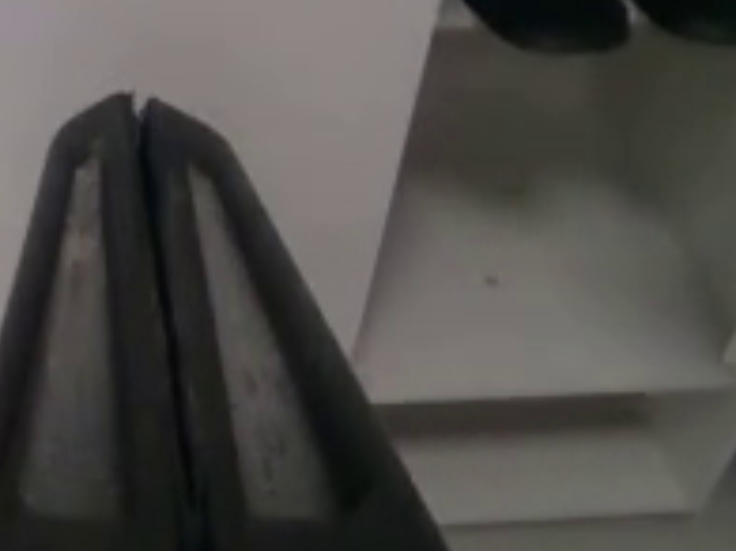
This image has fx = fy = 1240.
Prompt: Work out how far the spot at pixel (488, 364) is from the camera's viewpoint. Answer in a sentence.
Response: I'd say 0.802 meters.

Prompt: From this vantage point, how far off is the spot at pixel (726, 549)? Tell me briefly.
Response: About 0.928 meters from the camera.

Prompt: Depth to the spot at pixel (5, 81), please. Tell me briefly.
Response: Roughly 0.518 meters.

